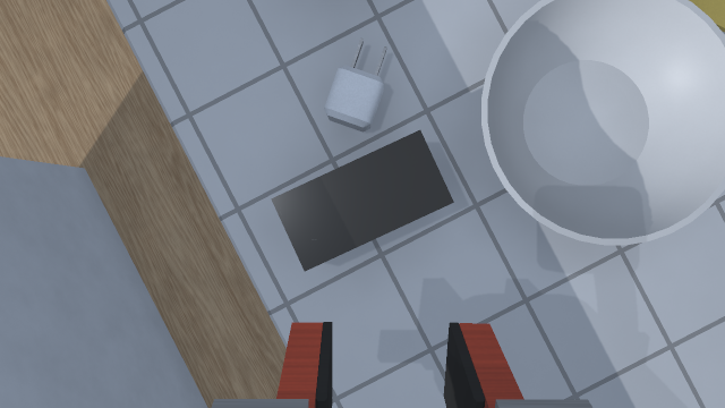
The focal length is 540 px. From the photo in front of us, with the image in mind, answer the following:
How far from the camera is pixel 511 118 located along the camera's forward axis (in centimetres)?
27.6

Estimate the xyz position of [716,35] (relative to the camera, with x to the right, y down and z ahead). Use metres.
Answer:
(0.164, -0.078, 0.249)

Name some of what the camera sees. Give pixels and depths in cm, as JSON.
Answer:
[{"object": "bowl", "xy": [608, 117], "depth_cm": 28.2}, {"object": "block", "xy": [363, 201], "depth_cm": 23.8}, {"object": "plug", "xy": [355, 94], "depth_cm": 26.4}]

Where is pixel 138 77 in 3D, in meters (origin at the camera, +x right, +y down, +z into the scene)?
(-0.374, -0.211, 0.895)

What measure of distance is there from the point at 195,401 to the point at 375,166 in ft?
2.483

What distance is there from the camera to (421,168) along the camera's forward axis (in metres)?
0.238

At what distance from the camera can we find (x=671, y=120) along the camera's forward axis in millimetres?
275

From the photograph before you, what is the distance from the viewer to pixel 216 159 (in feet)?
0.942

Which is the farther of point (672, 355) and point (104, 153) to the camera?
point (104, 153)

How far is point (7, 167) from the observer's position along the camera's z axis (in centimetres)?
69.2

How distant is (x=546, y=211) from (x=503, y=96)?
0.061 m

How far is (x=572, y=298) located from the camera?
28.5cm

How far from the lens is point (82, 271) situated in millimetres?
737

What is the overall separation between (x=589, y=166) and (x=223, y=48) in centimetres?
20.4

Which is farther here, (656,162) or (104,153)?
(104,153)

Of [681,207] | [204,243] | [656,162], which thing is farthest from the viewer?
[204,243]

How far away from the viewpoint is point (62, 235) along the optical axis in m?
0.736

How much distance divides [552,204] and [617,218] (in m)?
0.032
